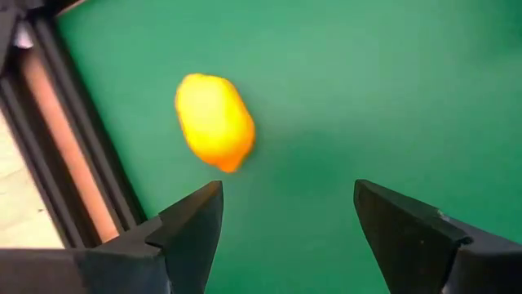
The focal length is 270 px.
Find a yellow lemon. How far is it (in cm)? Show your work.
Position in the image: (214, 121)
Edges: (189, 73), (239, 168)
Size in the image = sqrt((239 - 189)**2 + (168 - 73)**2) = 107 px
Actual size ~ 8.1 cm
Distance = focal length * actual size / size in the image = 270 * 8.1 / 107 = 20.4 cm
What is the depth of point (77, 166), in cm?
24.5
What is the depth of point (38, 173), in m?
0.243
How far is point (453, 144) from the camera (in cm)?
21.3
